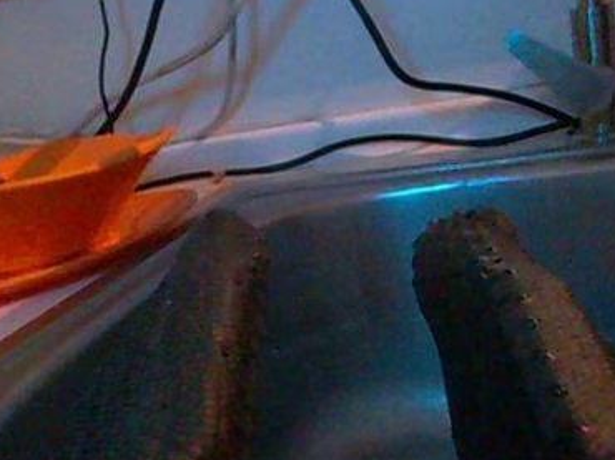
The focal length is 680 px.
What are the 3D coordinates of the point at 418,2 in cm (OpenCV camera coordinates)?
(8.0, -16.6, 47.6)

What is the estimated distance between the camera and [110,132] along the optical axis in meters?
0.53

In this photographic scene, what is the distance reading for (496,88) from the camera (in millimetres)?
481

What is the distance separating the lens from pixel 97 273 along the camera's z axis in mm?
374

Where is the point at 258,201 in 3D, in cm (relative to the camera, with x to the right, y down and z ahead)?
(-3.5, -2.1, 46.6)

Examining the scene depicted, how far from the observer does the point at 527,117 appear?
18.73 inches

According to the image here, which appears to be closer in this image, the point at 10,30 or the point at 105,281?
the point at 105,281

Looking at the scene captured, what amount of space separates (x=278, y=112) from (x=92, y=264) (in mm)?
234

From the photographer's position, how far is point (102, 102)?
0.57m

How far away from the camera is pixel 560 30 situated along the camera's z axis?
1.480 ft

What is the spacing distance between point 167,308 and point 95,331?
0.804ft

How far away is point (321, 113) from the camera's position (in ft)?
1.78

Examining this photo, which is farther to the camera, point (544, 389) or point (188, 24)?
point (188, 24)

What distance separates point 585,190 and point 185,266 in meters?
0.37

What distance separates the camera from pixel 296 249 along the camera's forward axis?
0.44 m

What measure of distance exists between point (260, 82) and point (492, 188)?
0.720ft

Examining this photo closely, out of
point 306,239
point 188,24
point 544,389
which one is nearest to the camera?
point 544,389

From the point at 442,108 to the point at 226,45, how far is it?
181 mm

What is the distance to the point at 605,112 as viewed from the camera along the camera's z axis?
0.42m

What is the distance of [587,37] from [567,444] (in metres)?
0.40

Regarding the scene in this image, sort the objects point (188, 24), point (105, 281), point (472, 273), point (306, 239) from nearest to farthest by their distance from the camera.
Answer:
point (472, 273), point (105, 281), point (306, 239), point (188, 24)

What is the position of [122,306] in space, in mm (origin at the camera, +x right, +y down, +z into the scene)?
(-91, 37, 329)

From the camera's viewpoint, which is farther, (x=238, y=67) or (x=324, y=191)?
(x=238, y=67)
